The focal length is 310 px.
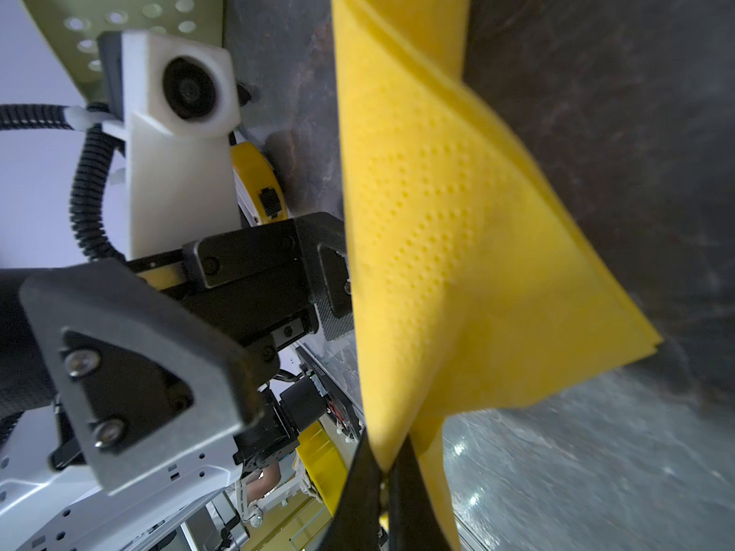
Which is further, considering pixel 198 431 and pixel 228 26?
pixel 228 26

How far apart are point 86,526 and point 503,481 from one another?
0.394 meters

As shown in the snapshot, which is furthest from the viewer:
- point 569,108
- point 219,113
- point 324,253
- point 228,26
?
point 228,26

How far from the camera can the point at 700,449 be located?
6.8cm

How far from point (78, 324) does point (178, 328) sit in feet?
0.113

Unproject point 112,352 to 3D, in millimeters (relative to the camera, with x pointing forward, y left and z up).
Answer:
(98, 77, -22)

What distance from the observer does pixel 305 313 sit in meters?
0.182

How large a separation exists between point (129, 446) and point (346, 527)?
0.242 feet

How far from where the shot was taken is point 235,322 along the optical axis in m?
0.147

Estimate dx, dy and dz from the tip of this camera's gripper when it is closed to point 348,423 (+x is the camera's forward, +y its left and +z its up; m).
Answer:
(0.352, 0.029, -0.149)

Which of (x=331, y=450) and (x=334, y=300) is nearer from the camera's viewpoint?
(x=334, y=300)

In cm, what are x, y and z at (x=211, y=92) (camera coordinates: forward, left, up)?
(12.8, 6.4, 7.1)

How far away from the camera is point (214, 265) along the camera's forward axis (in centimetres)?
13.7

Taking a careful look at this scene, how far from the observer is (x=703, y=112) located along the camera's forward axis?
0.145 feet

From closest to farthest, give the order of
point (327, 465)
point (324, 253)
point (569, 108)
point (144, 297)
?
point (569, 108)
point (144, 297)
point (324, 253)
point (327, 465)

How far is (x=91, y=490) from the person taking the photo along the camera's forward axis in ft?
0.772

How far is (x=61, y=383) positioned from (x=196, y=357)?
0.059 meters

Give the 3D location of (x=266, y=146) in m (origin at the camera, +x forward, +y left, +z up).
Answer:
(0.224, 0.072, 0.088)

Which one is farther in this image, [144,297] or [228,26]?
[228,26]

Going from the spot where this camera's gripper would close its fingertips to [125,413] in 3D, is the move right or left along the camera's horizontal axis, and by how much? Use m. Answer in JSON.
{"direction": "left", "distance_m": 0.078}

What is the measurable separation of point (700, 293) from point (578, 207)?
0.026m

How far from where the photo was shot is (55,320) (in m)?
0.089

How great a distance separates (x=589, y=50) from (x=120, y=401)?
0.144m

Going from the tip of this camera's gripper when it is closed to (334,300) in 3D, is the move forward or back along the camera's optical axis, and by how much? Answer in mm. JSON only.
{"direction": "forward", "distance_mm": 68}

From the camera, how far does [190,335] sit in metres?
0.073

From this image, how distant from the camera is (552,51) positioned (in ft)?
0.186

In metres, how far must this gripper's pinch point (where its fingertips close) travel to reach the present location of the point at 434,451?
0.017
